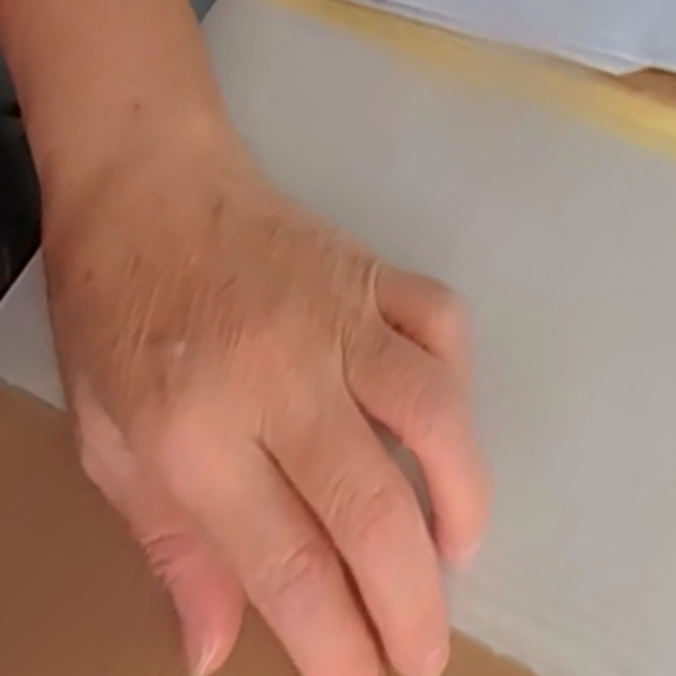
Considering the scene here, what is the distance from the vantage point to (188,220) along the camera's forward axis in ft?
0.793

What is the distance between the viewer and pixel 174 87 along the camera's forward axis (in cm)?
25.9

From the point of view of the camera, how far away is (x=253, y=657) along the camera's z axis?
10.01 inches

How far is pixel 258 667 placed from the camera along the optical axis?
0.254 meters

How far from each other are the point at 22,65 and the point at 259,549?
15.3 centimetres

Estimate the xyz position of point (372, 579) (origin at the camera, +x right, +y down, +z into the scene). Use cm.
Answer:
(0.9, 5.1, 21.3)

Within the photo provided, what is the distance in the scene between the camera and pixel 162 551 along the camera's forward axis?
24.3 cm

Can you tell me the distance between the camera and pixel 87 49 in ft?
0.849

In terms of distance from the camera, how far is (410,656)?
0.750 ft

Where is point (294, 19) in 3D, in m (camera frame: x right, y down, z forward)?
(-0.016, -0.108, 0.303)

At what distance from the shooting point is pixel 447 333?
8.68 inches

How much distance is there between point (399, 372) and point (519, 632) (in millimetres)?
76

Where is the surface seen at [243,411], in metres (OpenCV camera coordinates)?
(-0.020, 0.015, 0.218)

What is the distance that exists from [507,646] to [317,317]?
3.74 inches

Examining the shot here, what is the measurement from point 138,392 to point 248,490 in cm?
3.4

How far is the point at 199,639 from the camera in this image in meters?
0.239
